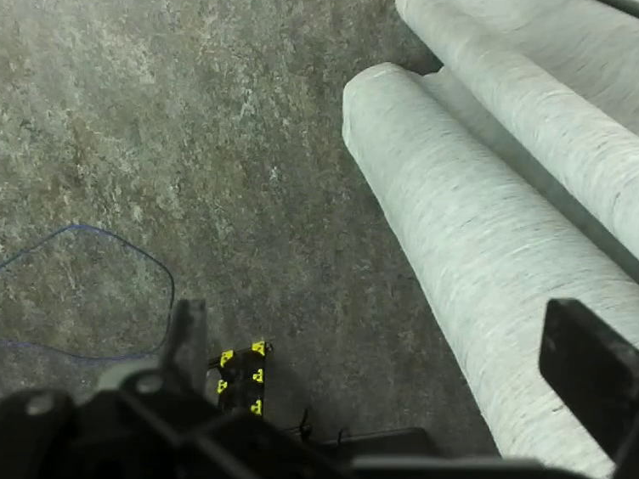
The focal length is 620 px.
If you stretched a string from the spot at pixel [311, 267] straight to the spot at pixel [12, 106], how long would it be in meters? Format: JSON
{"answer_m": 0.83}

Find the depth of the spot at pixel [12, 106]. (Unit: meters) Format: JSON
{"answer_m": 1.40}

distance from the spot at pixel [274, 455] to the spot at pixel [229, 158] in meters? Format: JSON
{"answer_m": 1.41}

